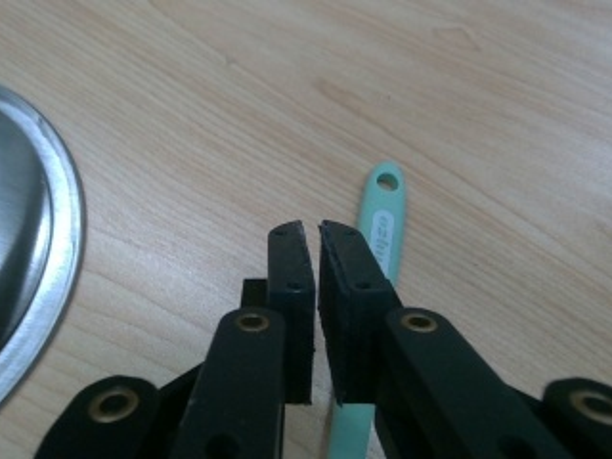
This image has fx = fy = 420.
More than 8 cm between the camera and the mint-green handle near column 383, row 215? (Y/N)
Answer: Y
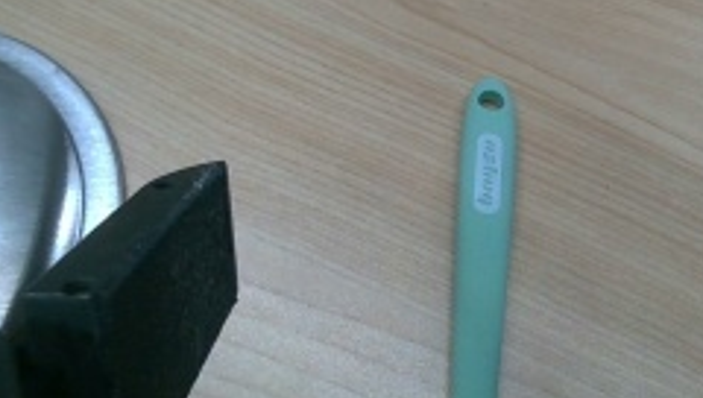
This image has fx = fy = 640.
More than 40 cm between the camera and the green handle near column 481, row 244? (Y/N)
Answer: N
